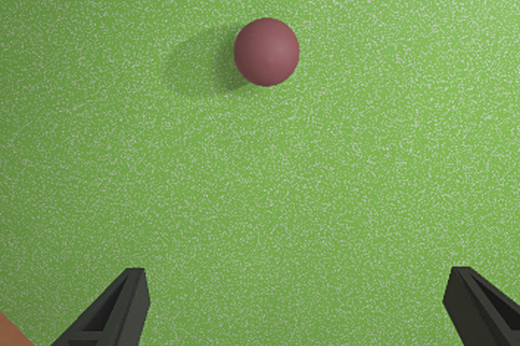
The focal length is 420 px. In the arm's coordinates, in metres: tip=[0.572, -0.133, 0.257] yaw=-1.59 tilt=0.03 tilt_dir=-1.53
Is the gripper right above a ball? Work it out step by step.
Ball: at (265, 52)
Where the gripper would land: (265, 63)
Error right in the picture: about 0.001 m
Error up in the picture: about 0.009 m
Picture right, in the arm's axes = (cos(yaw), sin(yaw)) = (cos(-1.59), sin(-1.59)) = (-0.019, -1.000)
Picture up, in the arm's axes = (-sin(yaw), cos(yaw)) = (1.000, -0.019)
Move = error right * picture right + error up * picture up = 0.001 * (-0.019, -1.000) + 0.009 * (1.000, -0.019) = (0.009, -0.001) m
New position = tip + move = (0.572, -0.133) + (0.009, -0.001) = (0.581, -0.134) m
Distance to move = sqrt(0.009^2 + (-0.001)^2) = 0.009 m
Lined up (within 0.02 m)? 0.009 < 0.02, so yes
